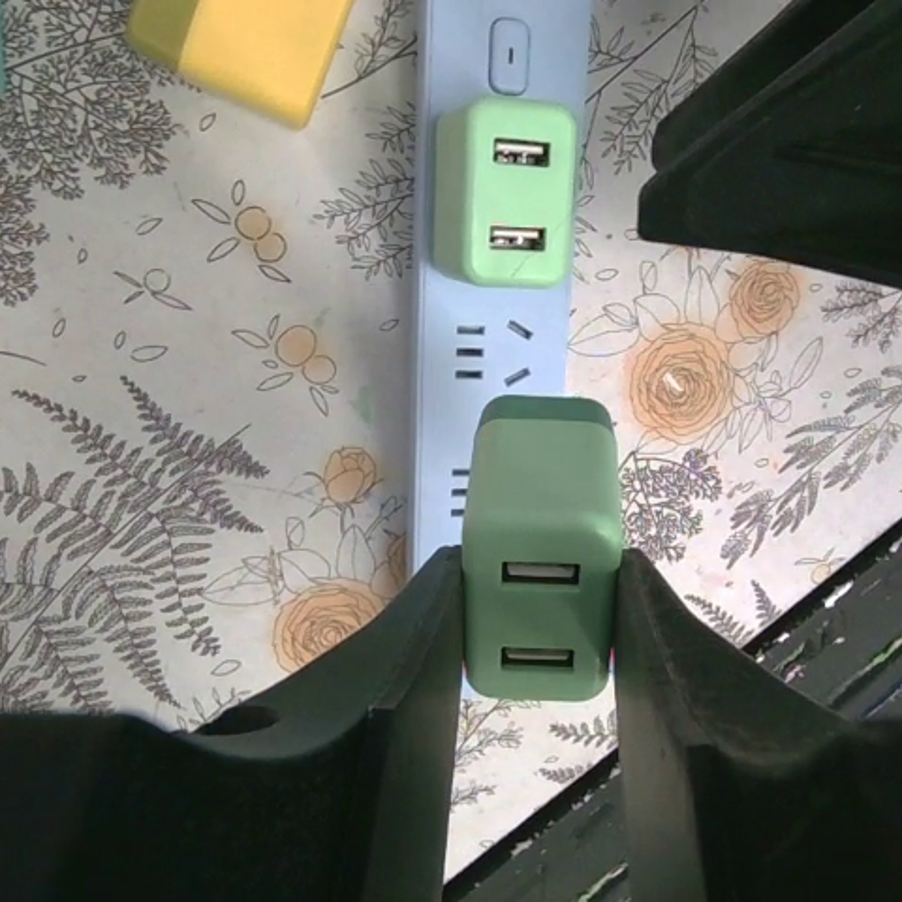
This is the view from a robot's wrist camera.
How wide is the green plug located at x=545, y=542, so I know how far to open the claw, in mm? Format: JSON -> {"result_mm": 25}
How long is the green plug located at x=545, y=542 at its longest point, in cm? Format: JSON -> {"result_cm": 5.6}
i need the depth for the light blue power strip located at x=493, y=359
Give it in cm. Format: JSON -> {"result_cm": 23.3}
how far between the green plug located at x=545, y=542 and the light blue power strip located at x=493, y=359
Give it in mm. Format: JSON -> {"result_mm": 115}
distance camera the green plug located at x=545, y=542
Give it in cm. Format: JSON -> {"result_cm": 12.6}
